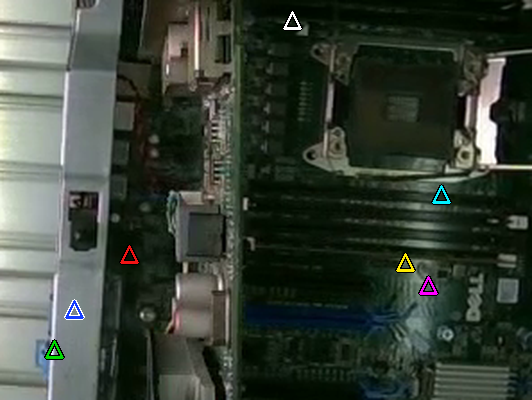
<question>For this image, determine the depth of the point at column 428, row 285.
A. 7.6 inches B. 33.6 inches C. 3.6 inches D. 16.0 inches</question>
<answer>D</answer>
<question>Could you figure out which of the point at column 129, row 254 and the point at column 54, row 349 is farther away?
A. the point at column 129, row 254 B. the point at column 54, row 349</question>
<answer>A</answer>
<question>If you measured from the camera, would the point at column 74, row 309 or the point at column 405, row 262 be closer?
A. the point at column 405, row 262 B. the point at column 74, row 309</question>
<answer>B</answer>
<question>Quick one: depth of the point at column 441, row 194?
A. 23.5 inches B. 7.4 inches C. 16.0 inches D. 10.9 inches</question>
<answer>C</answer>
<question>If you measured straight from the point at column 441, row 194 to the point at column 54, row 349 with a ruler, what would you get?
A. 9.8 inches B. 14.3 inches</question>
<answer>A</answer>
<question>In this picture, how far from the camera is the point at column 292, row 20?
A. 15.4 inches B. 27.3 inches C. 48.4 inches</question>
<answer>A</answer>
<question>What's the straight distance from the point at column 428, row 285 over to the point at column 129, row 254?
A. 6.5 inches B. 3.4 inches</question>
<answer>A</answer>
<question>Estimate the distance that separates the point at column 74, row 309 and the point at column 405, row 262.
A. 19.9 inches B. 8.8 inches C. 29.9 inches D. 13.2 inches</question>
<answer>B</answer>
